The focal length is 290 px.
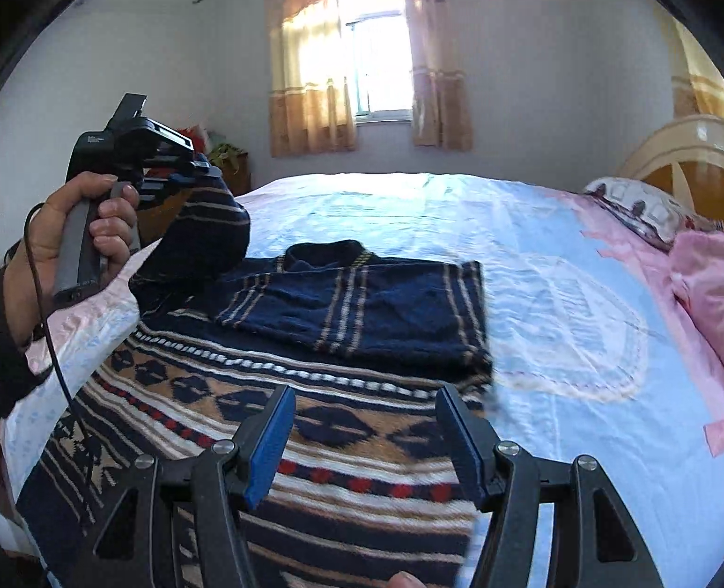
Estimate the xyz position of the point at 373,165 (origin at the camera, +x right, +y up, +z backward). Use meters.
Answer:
(0.084, 0.966, -1.994)

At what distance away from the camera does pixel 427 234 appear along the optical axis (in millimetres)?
533

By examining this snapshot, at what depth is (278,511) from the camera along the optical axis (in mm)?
135

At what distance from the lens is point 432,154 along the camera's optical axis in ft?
6.005

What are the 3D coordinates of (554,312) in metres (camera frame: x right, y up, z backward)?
(0.245, -0.019, -0.307)

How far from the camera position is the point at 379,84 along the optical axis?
5.684 feet

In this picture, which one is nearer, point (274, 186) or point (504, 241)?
point (504, 241)

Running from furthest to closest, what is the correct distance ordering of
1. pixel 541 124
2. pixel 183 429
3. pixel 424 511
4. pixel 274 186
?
1. pixel 541 124
2. pixel 274 186
3. pixel 183 429
4. pixel 424 511

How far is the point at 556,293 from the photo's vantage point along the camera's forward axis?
34.1 centimetres

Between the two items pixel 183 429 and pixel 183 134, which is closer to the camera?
pixel 183 429

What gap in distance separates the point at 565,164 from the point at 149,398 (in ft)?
7.708

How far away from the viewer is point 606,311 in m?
0.294

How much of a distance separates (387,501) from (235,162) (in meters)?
2.562

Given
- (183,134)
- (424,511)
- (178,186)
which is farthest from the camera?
(183,134)

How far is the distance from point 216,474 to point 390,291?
0.961 feet

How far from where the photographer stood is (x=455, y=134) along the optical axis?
166.4cm

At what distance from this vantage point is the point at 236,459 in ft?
0.217

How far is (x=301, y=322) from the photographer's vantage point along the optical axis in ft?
1.022

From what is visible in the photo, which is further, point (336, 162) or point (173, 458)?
point (336, 162)

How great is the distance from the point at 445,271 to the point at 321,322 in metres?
0.171

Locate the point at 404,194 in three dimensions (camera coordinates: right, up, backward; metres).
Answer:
(0.128, 0.305, -0.836)

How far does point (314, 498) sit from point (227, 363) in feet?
0.582

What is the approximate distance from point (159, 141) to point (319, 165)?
2136 millimetres
